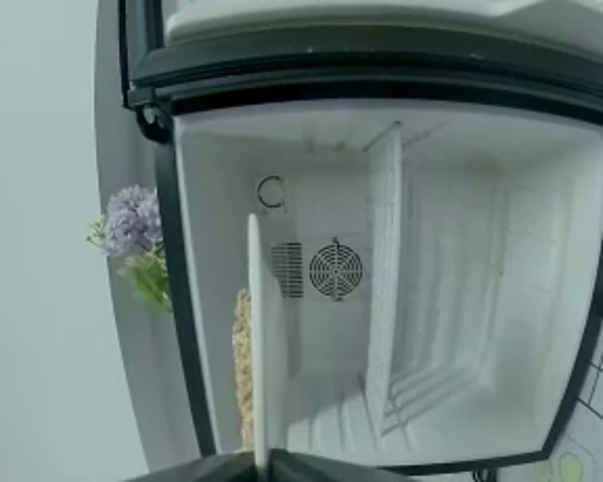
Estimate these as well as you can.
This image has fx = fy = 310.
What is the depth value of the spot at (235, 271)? Around 38.1 centimeters.
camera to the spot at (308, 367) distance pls Around 49.7 centimeters.
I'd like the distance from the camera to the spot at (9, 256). Around 51.4 centimeters.
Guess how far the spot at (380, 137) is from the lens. Around 34.1 centimeters.
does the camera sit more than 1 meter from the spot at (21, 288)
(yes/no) No.
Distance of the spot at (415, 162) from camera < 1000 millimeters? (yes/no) Yes.
